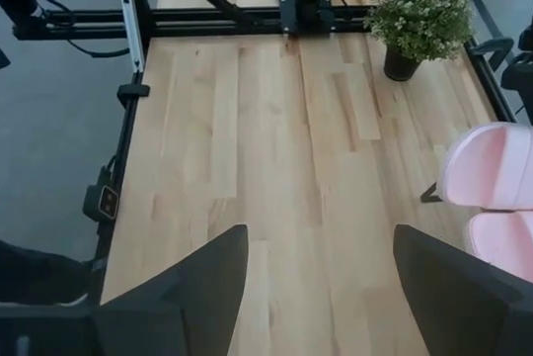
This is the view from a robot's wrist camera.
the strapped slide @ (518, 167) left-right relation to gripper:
right
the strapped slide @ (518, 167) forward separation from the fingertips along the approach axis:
0.233 meters
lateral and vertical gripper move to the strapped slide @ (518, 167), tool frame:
0.232 meters right, then 0.052 meters down
